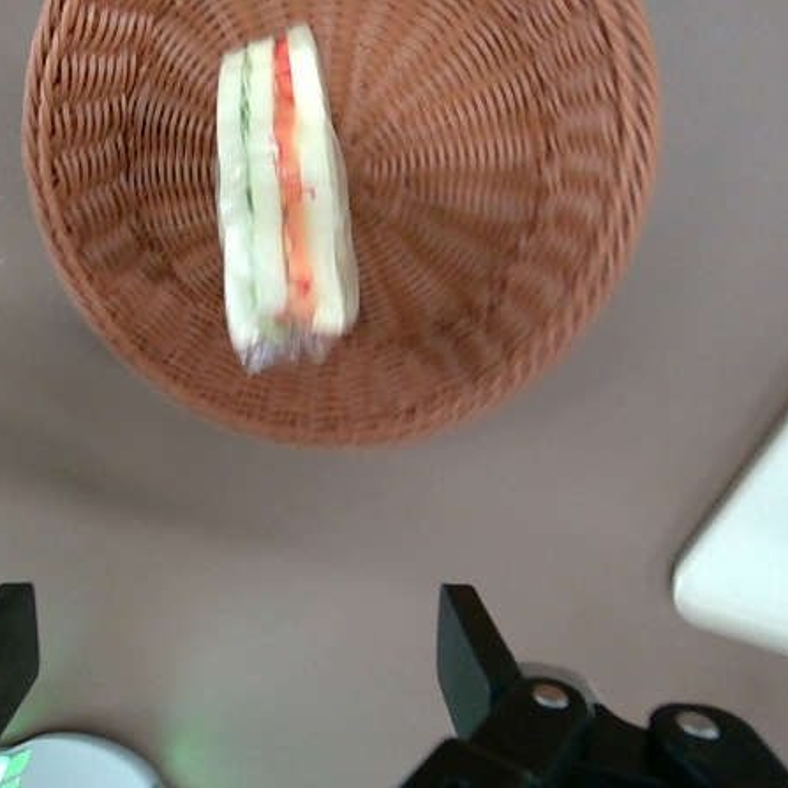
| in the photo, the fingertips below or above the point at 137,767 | above |
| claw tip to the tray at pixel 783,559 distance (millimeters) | 448 |
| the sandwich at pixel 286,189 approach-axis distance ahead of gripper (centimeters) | 14.4 |
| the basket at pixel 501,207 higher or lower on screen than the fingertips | higher |
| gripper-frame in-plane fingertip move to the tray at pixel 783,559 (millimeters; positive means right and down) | 338, 117 |
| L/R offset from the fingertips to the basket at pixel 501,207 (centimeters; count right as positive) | 12.2 |
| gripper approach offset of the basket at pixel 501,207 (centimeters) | 21.3 |
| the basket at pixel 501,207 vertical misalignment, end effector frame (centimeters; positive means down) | -10.6 |
